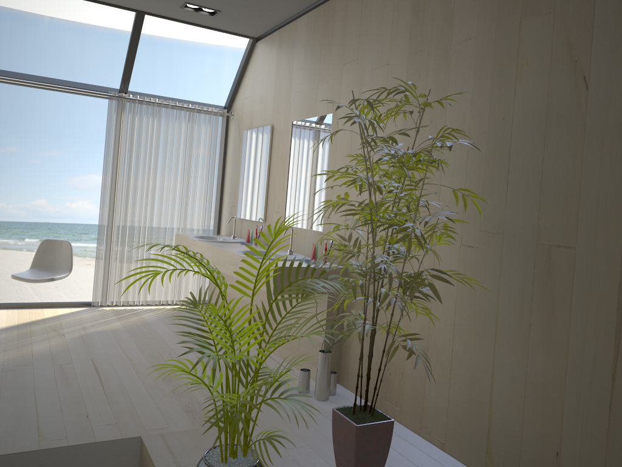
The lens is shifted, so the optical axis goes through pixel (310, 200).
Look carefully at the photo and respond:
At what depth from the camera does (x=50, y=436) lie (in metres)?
2.51

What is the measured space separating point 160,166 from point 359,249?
12.0 ft

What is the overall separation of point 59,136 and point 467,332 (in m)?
14.1

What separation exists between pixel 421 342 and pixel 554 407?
2.69ft

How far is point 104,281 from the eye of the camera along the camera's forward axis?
17.2 feet

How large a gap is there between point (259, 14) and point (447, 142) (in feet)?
9.65

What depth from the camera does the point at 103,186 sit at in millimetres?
5195

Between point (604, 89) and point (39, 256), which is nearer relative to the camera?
point (604, 89)

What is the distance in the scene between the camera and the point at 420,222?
2055 millimetres

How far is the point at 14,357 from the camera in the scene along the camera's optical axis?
359 centimetres

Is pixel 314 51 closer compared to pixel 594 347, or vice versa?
pixel 594 347

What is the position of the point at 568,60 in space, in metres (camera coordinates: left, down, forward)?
(-1.07, -0.58, 2.23)

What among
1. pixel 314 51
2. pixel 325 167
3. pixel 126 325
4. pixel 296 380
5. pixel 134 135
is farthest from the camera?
pixel 134 135

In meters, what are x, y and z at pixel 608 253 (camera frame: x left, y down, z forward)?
(-1.12, 0.20, 2.02)

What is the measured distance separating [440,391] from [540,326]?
2.38 ft

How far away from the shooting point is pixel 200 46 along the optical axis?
50.7 ft

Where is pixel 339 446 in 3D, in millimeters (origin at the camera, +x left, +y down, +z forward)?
(-127, 1078, 2370)

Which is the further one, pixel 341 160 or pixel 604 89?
pixel 341 160

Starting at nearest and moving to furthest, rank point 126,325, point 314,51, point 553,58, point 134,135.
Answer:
point 553,58 → point 314,51 → point 126,325 → point 134,135

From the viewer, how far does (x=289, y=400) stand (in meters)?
2.01

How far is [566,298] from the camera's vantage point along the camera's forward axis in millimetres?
2159

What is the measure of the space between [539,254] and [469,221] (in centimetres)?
43

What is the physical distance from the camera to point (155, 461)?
2.35 m
